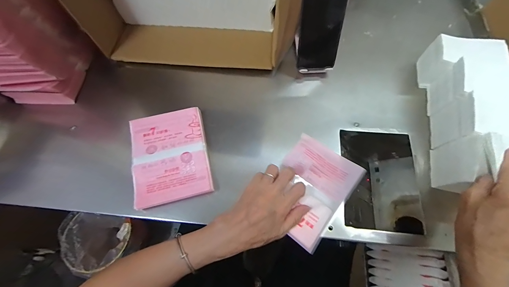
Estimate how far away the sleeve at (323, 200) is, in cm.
39.3
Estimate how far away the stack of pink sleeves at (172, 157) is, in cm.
41.0
